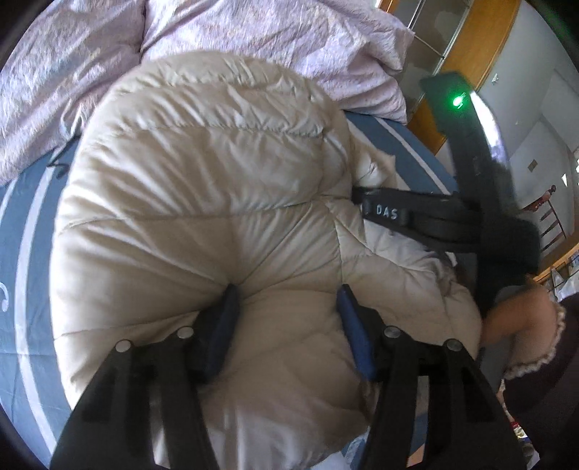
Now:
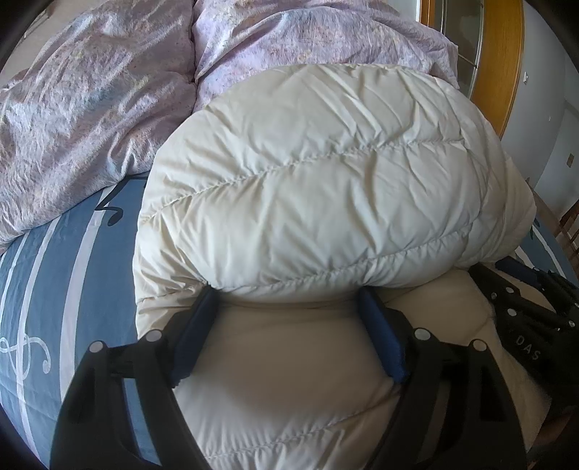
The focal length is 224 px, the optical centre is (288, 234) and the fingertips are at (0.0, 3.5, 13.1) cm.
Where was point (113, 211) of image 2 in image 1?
[62, 166]
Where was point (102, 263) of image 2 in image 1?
[50, 210]
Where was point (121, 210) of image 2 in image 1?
[68, 165]
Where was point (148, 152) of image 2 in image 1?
[93, 114]
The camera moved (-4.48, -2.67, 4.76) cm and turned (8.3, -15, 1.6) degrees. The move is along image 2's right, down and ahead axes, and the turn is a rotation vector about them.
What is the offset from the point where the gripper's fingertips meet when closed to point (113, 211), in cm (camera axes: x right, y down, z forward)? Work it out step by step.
Same point in image 1: (62, 166)
Lens distortion: too large to triangulate
Depth by eye ~ 21.8 cm
Right of the camera ~ -22.2 cm
Down from the camera ~ -3.0 cm
From the fingertips = (right, down, depth) - fingertips = (-22.2, -3.0, 21.8) - (0.0, 3.5, 13.1) = (-22.2, -6.5, 8.7) cm
Between the fingers? no
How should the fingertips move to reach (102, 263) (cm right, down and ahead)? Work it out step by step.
Same point in image 1: (50, 210)
Lens distortion: too large to triangulate
Depth by eye ~ 16.7 cm
Right of the camera ~ -18.9 cm
Down from the camera ~ 2.9 cm
From the fingertips = (right, down, depth) - fingertips = (-18.9, 2.9, 16.7) - (0.0, 3.5, 13.1) = (-18.9, -0.6, 3.6) cm
Between the fingers? no
